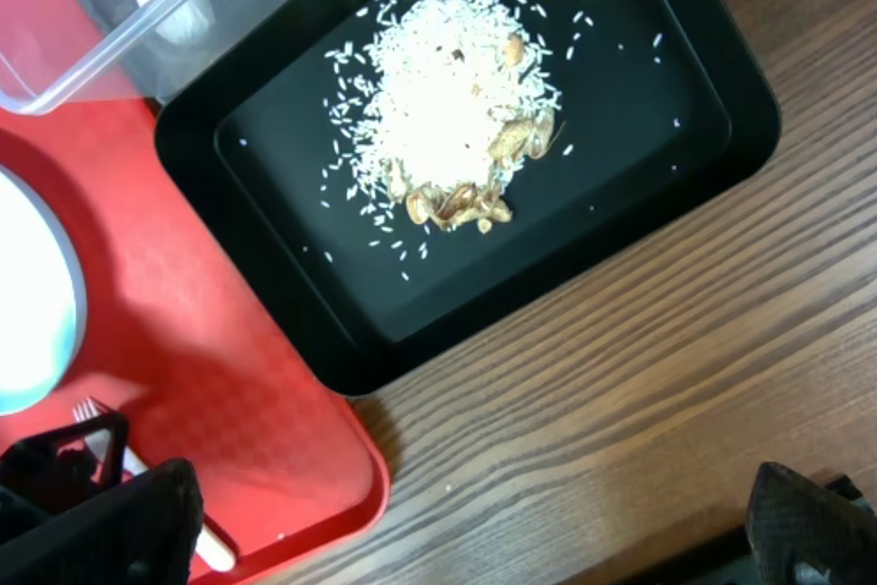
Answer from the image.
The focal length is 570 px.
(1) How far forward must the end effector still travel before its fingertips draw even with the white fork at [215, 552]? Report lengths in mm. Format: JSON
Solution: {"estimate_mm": 218}
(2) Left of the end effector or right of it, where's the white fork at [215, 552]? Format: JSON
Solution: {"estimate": "left"}
